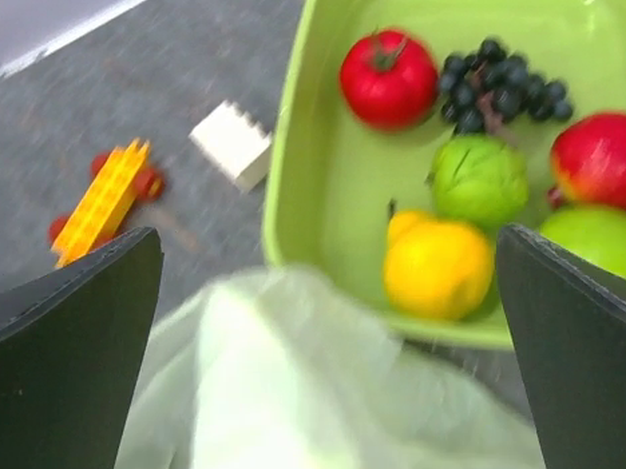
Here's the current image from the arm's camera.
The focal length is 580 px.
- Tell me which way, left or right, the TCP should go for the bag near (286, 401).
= left
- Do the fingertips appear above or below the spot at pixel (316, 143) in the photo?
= below
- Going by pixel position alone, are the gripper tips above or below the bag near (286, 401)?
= above
